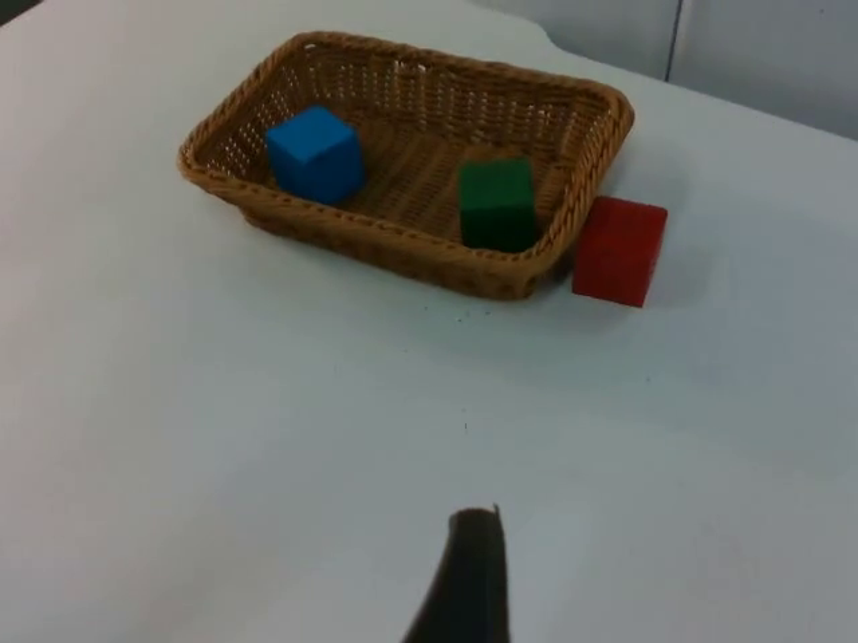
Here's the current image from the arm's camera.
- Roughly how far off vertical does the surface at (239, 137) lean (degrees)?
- 12 degrees
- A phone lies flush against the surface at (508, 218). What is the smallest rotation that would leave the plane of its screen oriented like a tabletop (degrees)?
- 86 degrees
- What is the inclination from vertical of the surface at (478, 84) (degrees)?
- 19 degrees
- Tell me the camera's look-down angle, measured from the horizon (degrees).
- 50 degrees
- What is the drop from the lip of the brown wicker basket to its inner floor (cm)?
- 5.6 centimetres
